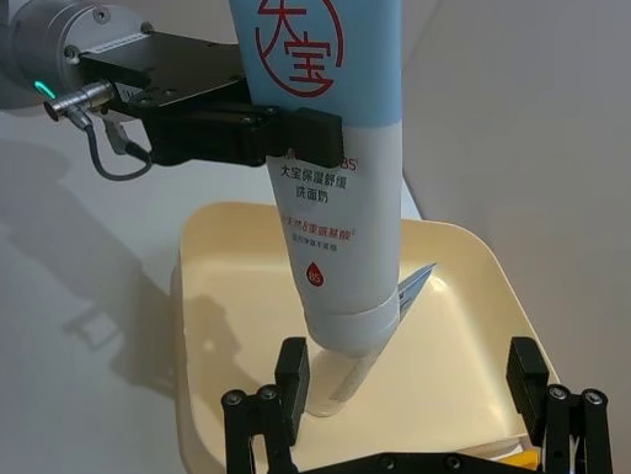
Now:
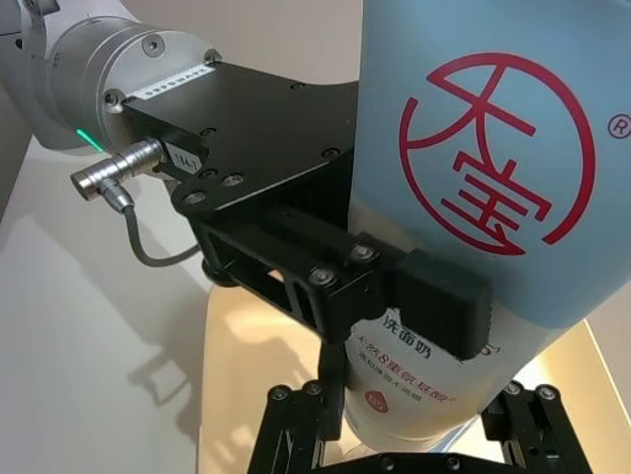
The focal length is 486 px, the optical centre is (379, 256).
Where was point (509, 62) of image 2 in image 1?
moved
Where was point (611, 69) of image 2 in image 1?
out of view
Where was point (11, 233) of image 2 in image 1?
out of view
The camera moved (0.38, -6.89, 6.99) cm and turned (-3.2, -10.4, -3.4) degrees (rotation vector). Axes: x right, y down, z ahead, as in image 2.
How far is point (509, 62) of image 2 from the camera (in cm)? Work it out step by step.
In image 1: it moved, so can't triangulate
Depth ~ 7.9 cm
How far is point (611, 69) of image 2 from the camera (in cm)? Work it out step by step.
In image 1: out of view, so can't triangulate
Depth ~ 7.0 cm
